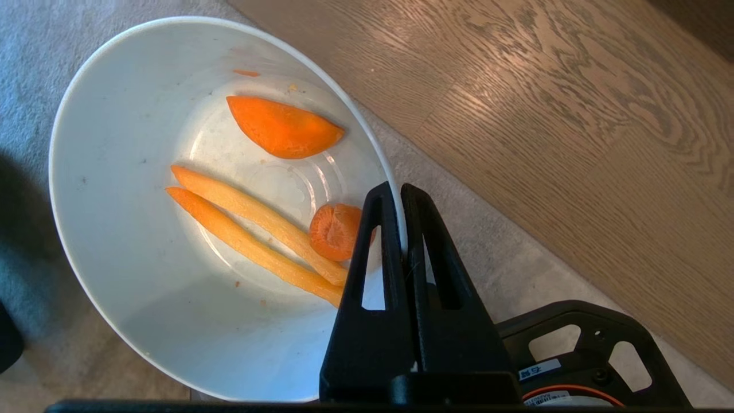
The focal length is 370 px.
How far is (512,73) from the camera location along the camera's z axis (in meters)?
0.685

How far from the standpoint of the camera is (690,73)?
2.118 ft

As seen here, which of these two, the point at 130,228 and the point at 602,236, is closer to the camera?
the point at 130,228

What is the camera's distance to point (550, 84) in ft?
2.232

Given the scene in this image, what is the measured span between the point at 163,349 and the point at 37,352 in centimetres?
119.4

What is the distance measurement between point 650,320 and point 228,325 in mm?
894

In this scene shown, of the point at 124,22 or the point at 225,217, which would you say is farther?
the point at 124,22

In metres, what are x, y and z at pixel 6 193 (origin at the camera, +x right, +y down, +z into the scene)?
(-0.871, -0.037, 0.878)

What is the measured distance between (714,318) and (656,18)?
0.596m

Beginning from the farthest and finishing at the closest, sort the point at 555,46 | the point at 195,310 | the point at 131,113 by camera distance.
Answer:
1. the point at 555,46
2. the point at 195,310
3. the point at 131,113

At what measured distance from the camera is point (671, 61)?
2.118 feet

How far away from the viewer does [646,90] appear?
66.1 cm

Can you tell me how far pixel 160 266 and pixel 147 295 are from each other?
13 mm

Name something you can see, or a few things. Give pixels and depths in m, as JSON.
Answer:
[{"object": "white dish", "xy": [126, 190], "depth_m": 0.143}, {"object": "scraps", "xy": [284, 128], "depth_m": 0.138}]

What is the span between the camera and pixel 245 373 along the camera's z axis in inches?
5.38

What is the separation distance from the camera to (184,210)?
0.162m

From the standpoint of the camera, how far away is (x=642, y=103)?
2.187ft

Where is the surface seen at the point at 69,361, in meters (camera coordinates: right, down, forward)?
(-0.786, 0.400, 0.956)
